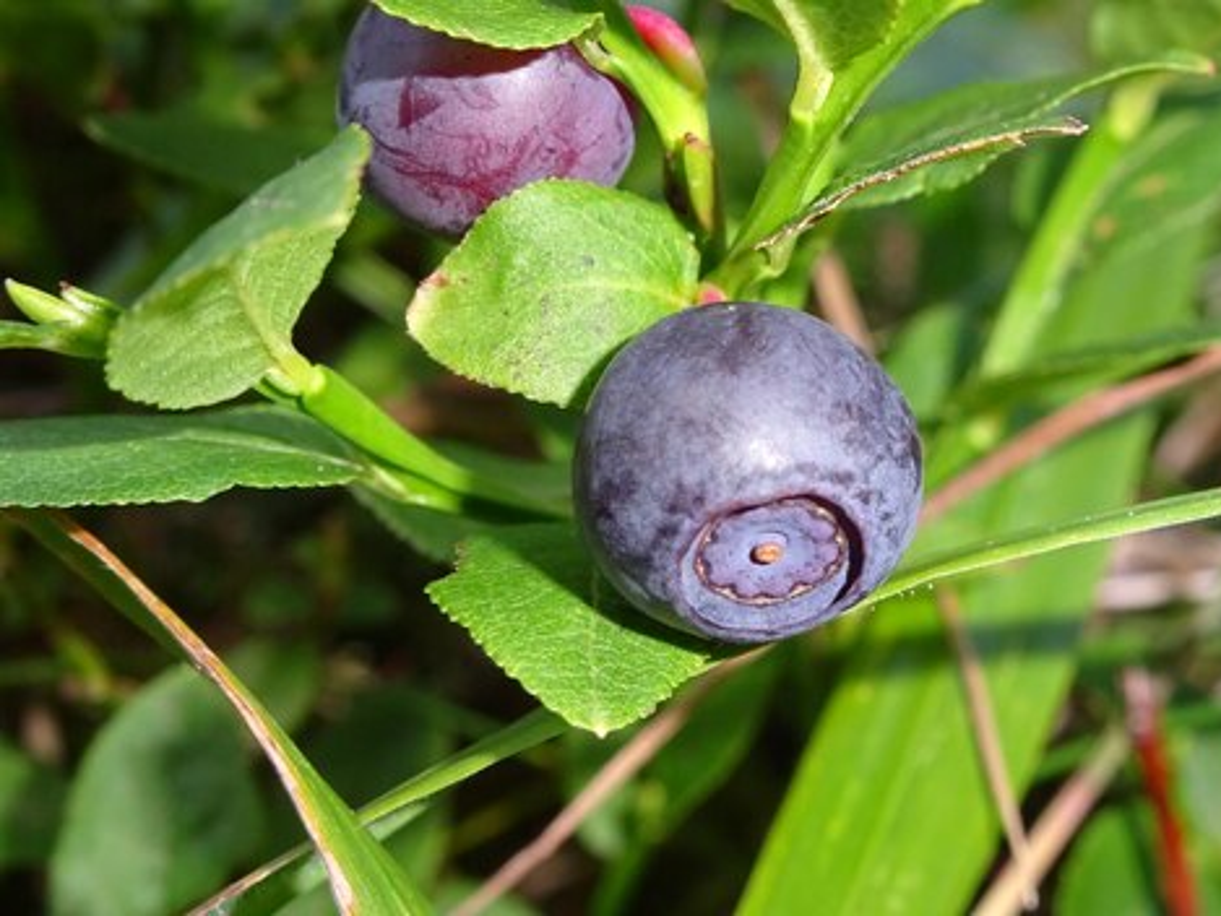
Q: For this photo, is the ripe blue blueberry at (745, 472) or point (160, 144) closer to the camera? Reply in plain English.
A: Checking the ripe blue blueberry at (745, 472) against point (160, 144), the one with less depth is the ripe blue blueberry at (745, 472).
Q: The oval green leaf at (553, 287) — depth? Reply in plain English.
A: Seen from the camera, the oval green leaf at (553, 287) lies at a depth of 7.3 centimeters.
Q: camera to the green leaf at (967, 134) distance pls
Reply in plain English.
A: The green leaf at (967, 134) has a depth from the camera of 7.4 centimeters.
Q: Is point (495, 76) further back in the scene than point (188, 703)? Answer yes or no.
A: No
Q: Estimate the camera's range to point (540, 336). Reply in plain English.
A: The distance between the lens and point (540, 336) is 7.3 centimeters.
